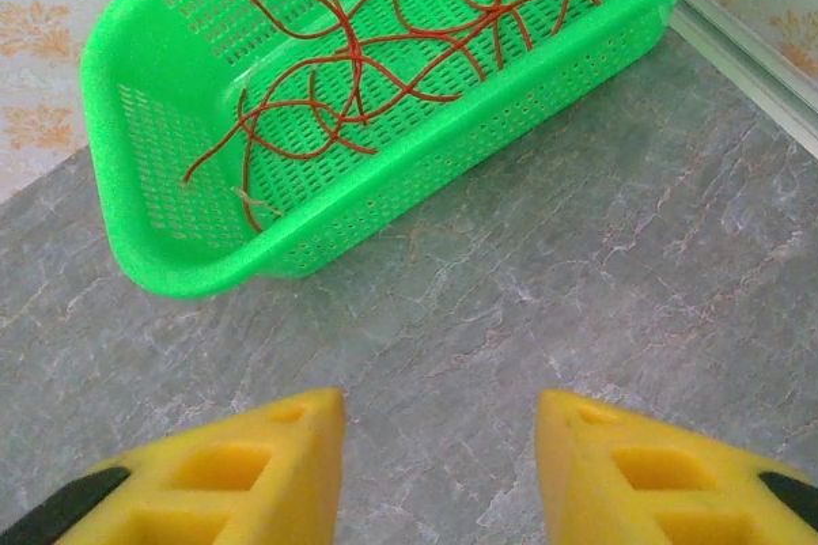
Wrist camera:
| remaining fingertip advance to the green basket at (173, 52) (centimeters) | 34.3 |
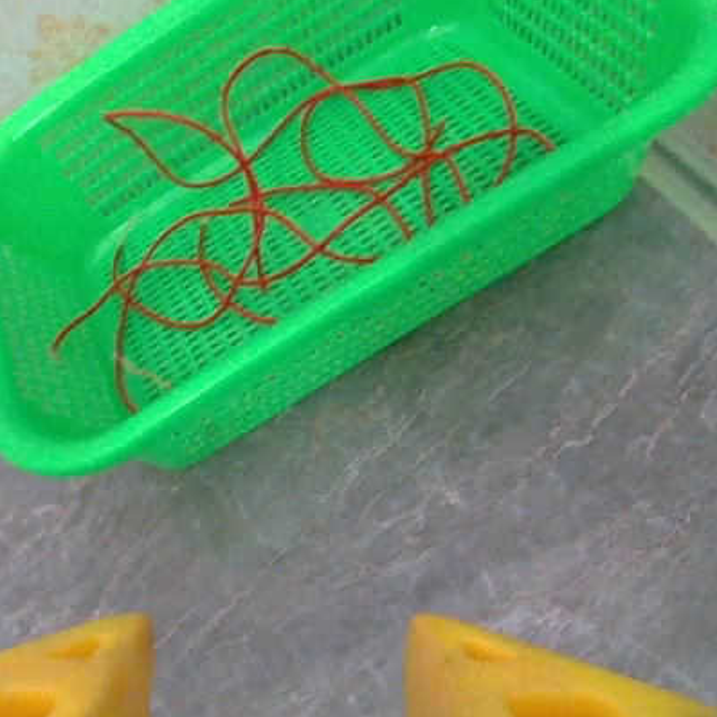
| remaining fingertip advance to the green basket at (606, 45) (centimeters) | 31.9 |
